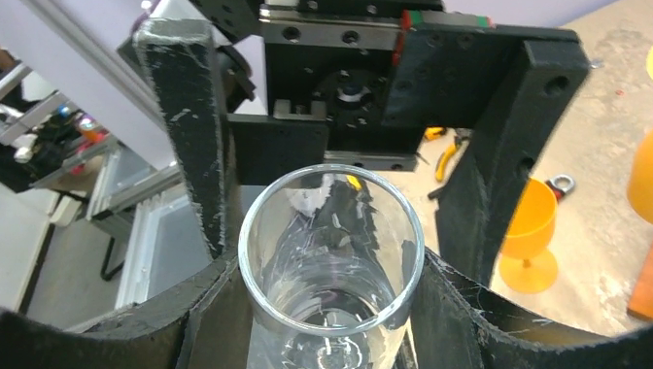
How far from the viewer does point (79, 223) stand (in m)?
2.70

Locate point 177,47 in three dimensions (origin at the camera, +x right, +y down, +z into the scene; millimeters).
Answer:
(-43, -40, 123)

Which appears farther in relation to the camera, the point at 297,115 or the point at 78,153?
the point at 78,153

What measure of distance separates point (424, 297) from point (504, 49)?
0.09 m

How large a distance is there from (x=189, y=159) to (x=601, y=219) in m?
0.60

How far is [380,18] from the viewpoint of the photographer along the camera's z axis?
0.14m

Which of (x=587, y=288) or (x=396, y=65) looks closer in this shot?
(x=396, y=65)

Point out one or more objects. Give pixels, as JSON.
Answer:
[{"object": "wine glass", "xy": [331, 228]}]

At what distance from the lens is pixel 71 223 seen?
273.9 centimetres

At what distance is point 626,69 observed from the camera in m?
0.68

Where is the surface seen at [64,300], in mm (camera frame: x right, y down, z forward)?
(-1388, 615, 2274)

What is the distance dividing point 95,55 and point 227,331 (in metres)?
0.76

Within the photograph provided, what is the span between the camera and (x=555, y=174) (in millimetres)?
634

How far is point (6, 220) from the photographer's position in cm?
246.7

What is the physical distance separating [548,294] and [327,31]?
535 millimetres

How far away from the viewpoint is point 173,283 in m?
0.89

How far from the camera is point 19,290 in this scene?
7.801 ft
